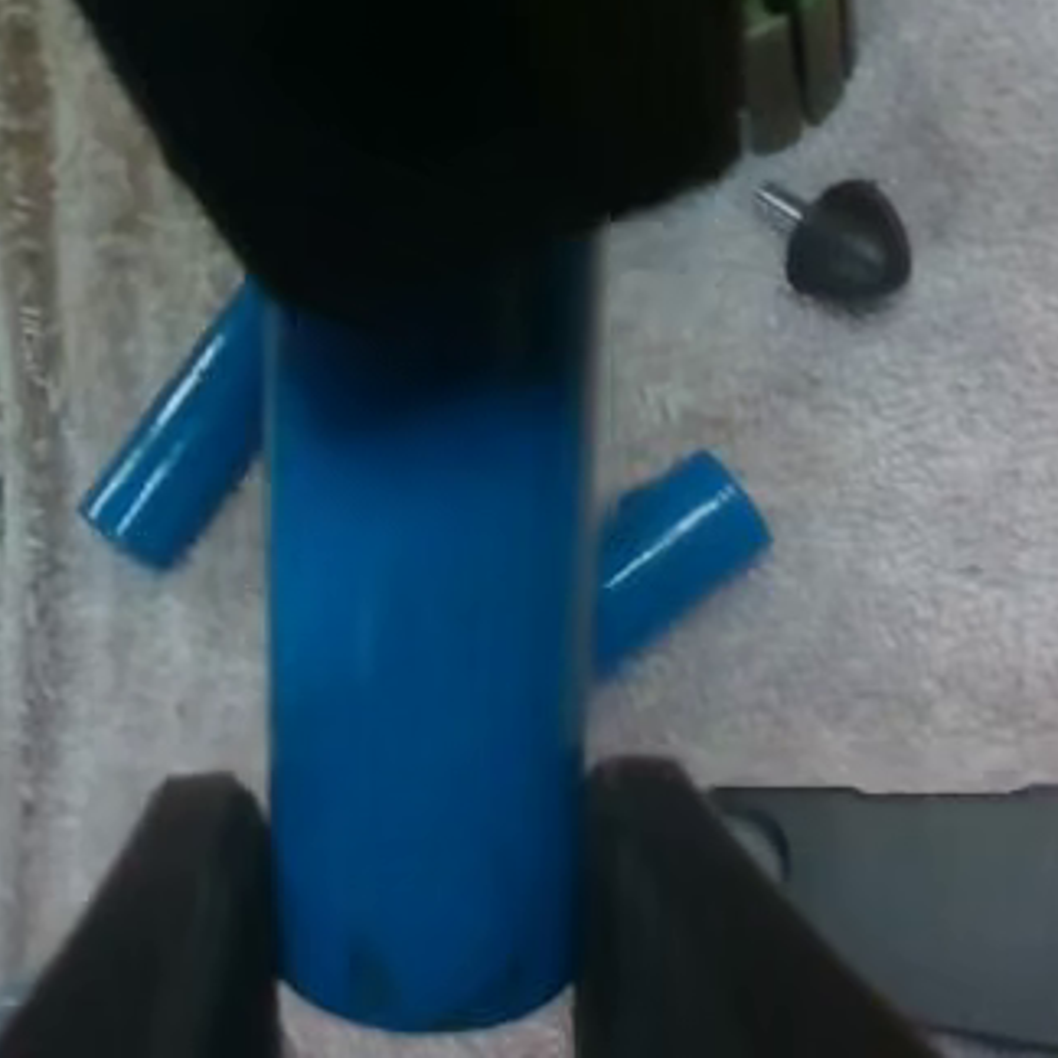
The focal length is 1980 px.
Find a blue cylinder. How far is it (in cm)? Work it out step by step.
Location: (432, 439)
Edge pixels: (272, 638), (586, 638)
Span in pixels = 586 - 272 = 314 px
Actual span: about 1.4 cm
Distance from the camera = focal length * actual span / span in pixels = 1980 * 1.4 / 314 = 8.8 cm
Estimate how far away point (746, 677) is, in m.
0.299
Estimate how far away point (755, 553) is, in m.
0.298
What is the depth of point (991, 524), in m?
0.298
